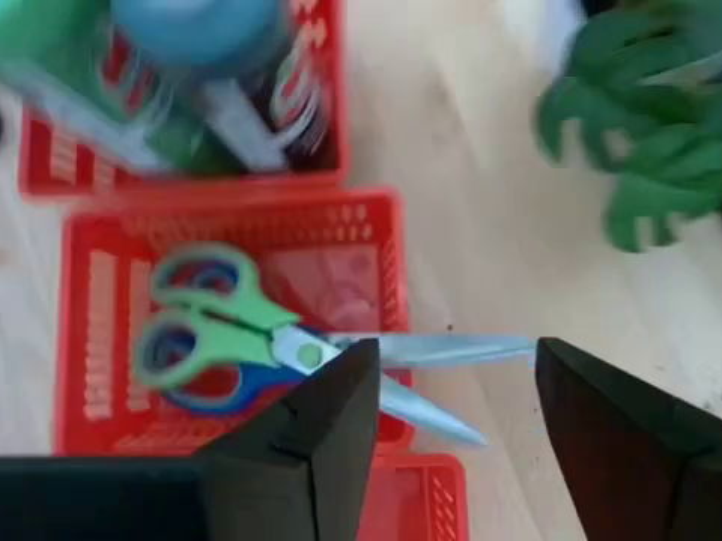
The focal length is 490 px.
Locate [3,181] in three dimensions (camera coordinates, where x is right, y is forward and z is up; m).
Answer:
(-0.204, 0.299, 0.051)

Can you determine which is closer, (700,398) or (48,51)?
(48,51)

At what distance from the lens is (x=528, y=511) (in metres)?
0.234

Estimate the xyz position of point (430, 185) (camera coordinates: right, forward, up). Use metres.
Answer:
(0.039, 0.266, 0.047)

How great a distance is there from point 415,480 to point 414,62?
23.0 cm

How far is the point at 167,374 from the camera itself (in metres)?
0.234

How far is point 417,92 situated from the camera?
0.276 metres

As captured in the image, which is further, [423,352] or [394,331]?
[394,331]

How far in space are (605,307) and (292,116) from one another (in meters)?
0.182

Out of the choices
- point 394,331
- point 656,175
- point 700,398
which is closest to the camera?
point 656,175

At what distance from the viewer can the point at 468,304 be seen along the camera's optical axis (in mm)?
253

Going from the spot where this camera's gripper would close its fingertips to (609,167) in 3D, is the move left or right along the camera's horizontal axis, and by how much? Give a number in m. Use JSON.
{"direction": "right", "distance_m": 0.069}

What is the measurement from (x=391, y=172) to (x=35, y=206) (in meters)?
0.204

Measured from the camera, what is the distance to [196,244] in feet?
0.835

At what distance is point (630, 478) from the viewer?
0.213ft

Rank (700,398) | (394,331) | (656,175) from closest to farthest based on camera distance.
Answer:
1. (656,175)
2. (394,331)
3. (700,398)

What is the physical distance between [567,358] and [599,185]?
0.200m

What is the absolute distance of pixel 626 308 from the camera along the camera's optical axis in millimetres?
242

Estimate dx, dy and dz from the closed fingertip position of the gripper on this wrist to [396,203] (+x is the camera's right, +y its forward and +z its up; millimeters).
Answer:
(-6, 98, 47)

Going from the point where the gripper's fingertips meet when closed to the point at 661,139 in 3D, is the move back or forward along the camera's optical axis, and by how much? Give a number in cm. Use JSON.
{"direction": "forward", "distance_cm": 4.8}

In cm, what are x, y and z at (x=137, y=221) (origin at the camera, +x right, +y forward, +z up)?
(-10.2, 23.5, 2.3)

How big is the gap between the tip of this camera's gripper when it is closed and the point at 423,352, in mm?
76

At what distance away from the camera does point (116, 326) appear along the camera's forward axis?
24.7cm

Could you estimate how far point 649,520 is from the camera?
0.061m

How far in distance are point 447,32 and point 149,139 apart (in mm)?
176

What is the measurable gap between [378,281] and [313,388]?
0.180 m
